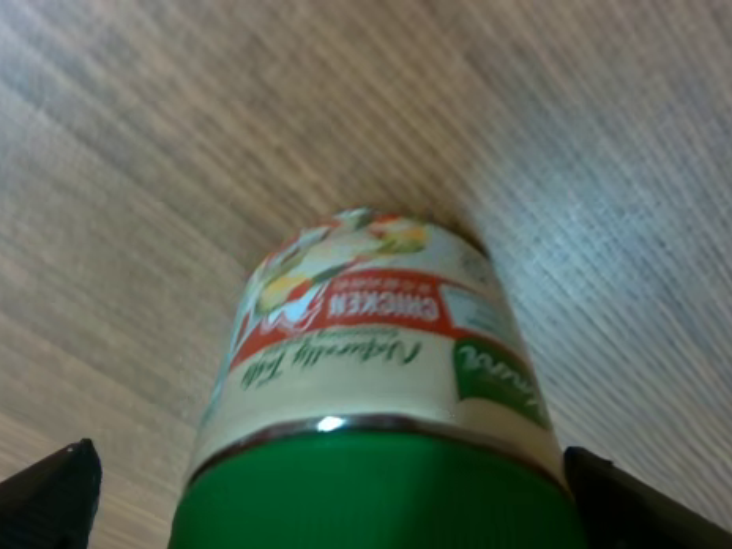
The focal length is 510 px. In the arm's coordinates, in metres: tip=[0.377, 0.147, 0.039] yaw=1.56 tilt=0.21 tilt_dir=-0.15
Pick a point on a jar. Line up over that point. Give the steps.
Jar: pixel (371, 363)
Going straight down, the gripper lands at: (333, 295)
Error right in the picture ≈ 0.007 m
Error up in the picture ≈ 0.028 m (measured parallel to the ground, though from here the point appears below the landing spot)
Picture right, in the arm's axes = (cos(yaw), sin(yaw)) = (cos(1.56), sin(1.56)) = (0.011, 1.000)
Picture up, in the arm's axes = (-sin(yaw), cos(yaw)) = (-1.000, 0.011)
Move = error right * picture right + error up * picture up = 0.007 * (0.011, 1.000) + 0.028 * (-1.000, 0.011) = (-0.028, 0.007) m
Target = tip + move = (0.377, 0.147) + (-0.028, 0.007) = (0.349, 0.154) m
Distance to move = sqrt((-0.028)^2 + 0.007^2) = 0.029 m
Lined up to begin with (within 0.02 m)? 0.029 >= 0.02, so no
